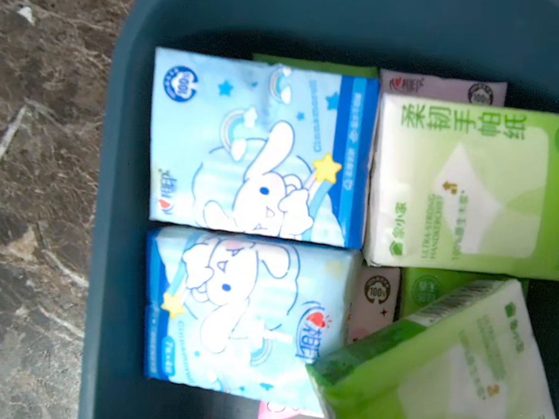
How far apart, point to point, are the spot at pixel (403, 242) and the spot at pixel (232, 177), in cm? Roughly 5.9 cm.
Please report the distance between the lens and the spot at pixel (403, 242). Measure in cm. Roughly 11.3 cm.
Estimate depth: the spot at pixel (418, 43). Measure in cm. 14.3 cm from the camera.
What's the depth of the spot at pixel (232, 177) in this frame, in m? 0.129 m from the camera.
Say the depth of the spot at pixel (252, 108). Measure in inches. Around 5.0 in.
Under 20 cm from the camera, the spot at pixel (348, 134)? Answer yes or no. yes
